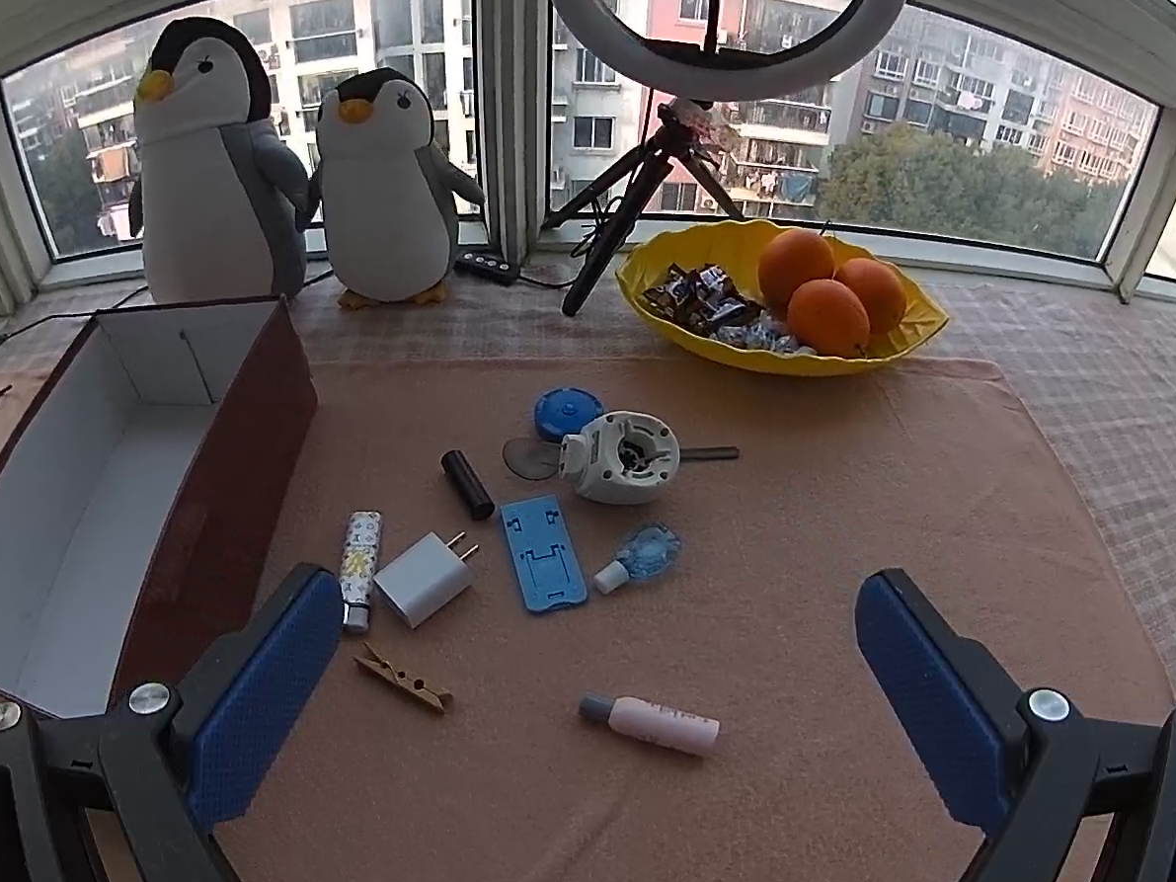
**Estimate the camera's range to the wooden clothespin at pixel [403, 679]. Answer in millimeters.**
286 mm.

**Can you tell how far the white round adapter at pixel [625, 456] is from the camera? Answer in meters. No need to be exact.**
0.39 m.

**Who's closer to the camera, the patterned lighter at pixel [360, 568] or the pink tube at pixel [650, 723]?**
The pink tube.

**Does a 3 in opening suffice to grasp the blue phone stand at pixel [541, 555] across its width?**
Yes.

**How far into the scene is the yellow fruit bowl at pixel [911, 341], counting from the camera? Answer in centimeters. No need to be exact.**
50 cm.

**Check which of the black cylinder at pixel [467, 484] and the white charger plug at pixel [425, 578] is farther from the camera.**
The black cylinder.

